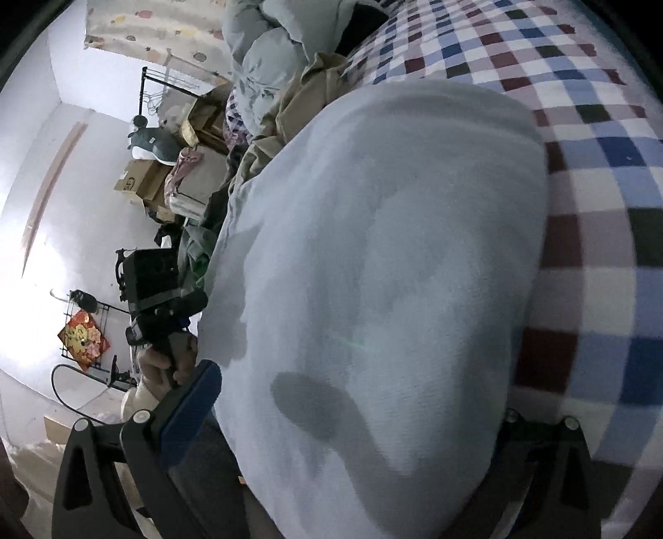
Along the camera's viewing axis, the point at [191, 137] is 126 cm out.
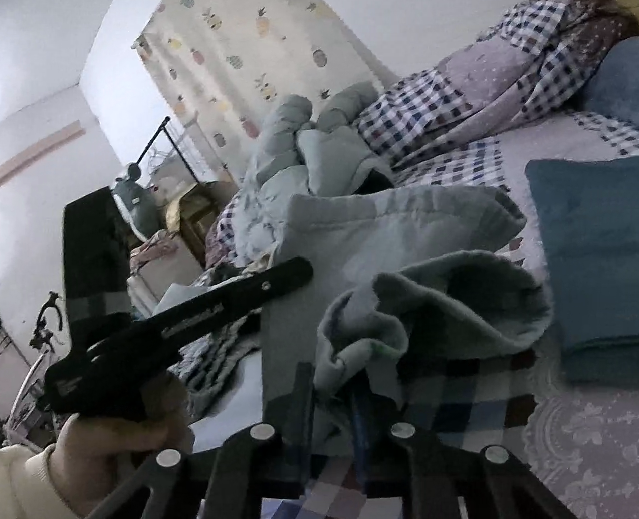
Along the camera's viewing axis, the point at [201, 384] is 32 cm out.
